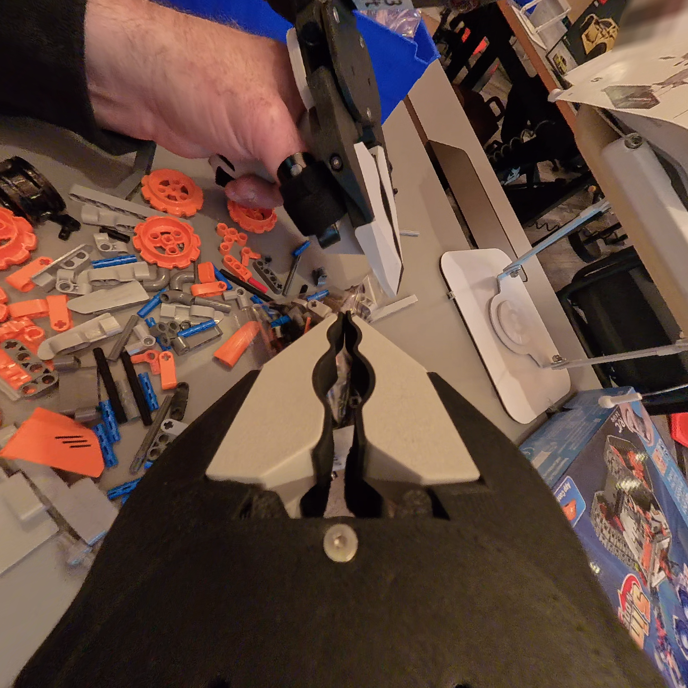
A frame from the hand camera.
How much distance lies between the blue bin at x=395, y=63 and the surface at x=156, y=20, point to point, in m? About 0.251 m
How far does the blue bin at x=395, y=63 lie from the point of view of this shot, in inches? About 11.6 in
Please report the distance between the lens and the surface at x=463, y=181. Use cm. About 45.9 cm
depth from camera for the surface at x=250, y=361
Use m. About 0.209 m
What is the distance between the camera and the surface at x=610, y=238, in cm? About 301.1 cm
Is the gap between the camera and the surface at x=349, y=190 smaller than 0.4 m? Yep
